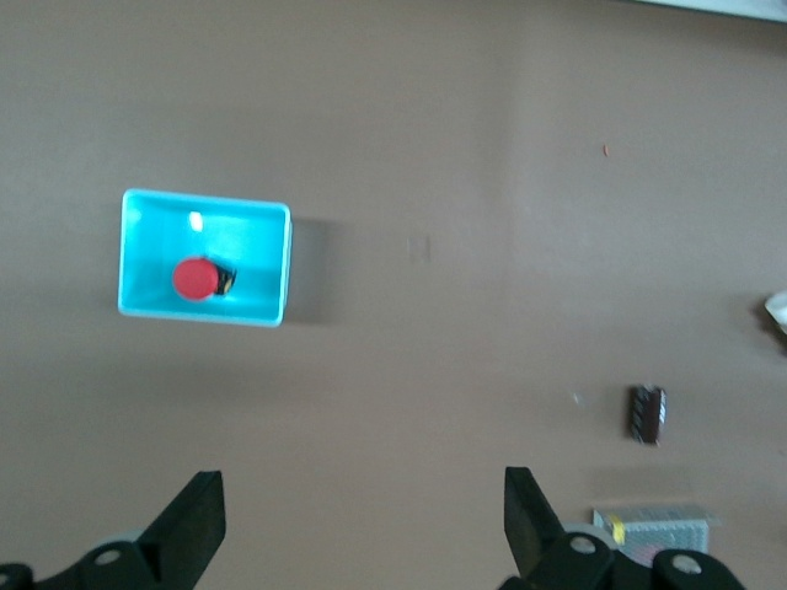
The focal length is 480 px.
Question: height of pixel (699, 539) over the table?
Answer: 0.035 m.

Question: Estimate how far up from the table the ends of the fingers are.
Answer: 0.348 m.

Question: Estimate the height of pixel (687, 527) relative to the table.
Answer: 0.036 m.

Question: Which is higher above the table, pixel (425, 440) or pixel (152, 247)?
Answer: Pixel (152, 247).

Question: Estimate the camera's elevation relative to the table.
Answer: 0.506 m.

